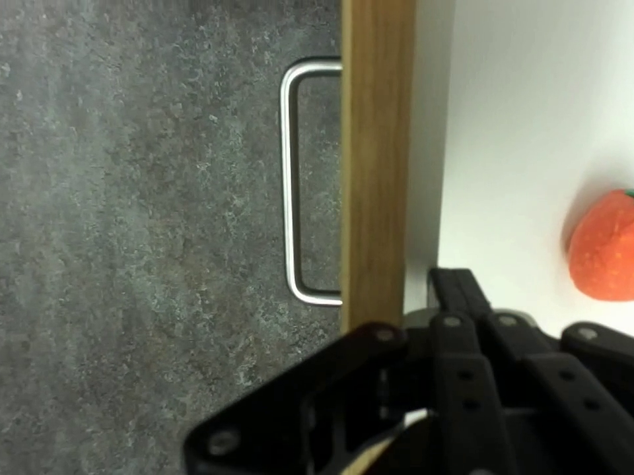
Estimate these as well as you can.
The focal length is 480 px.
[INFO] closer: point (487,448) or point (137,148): point (487,448)
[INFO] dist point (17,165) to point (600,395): 1208 millimeters
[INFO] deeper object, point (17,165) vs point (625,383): point (17,165)
